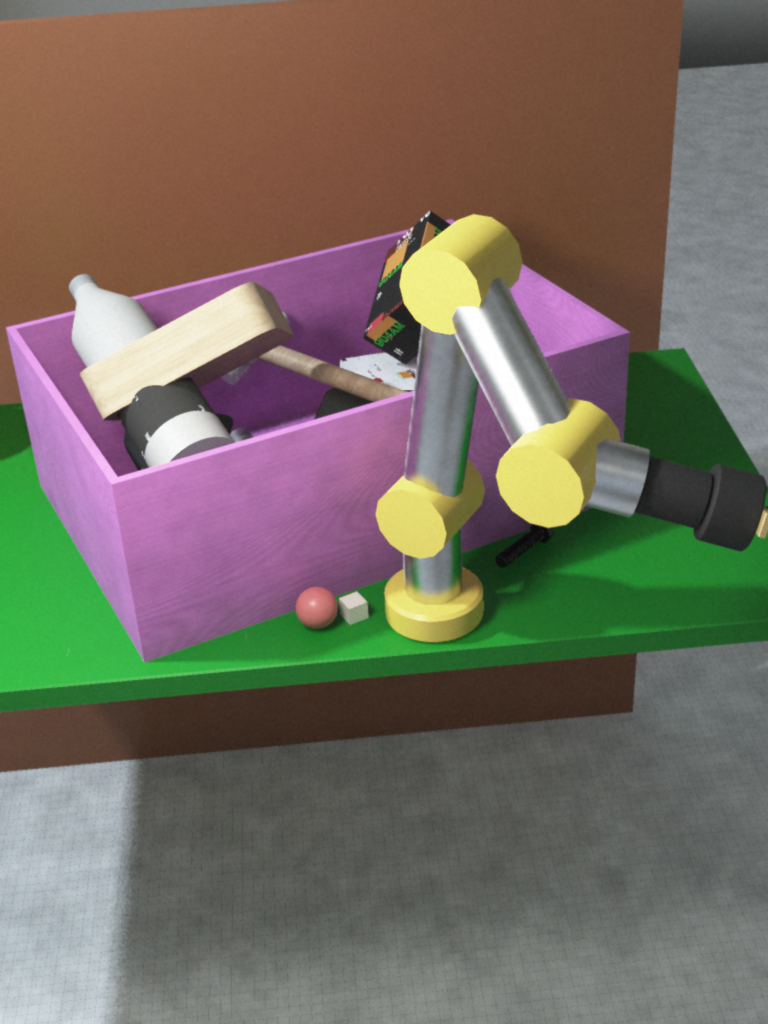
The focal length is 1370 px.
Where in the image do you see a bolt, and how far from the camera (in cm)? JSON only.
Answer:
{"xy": [524, 544], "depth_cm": 154.2}

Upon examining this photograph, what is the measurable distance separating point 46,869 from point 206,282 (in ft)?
3.717

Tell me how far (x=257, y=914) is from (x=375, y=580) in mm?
911

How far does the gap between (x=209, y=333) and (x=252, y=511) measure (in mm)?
188

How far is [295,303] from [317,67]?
0.349 m

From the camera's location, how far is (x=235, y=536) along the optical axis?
1.404 metres

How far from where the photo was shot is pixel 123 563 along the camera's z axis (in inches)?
53.97

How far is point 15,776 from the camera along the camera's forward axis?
2496 millimetres

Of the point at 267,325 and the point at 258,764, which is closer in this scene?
the point at 267,325

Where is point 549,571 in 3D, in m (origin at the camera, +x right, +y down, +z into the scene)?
(0.184, 0.066, 1.527)

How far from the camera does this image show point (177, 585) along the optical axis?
1400 mm

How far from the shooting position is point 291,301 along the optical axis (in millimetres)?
1759

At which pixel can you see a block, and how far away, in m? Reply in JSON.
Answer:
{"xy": [353, 608], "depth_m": 1.454}

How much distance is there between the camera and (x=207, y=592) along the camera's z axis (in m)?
1.422

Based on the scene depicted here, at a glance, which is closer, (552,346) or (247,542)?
(247,542)

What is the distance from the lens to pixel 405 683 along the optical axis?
2.474 m

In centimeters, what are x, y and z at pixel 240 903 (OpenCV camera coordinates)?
(-23.3, 63.6, 222.7)

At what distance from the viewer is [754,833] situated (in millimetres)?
2300

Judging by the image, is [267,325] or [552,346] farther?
[552,346]
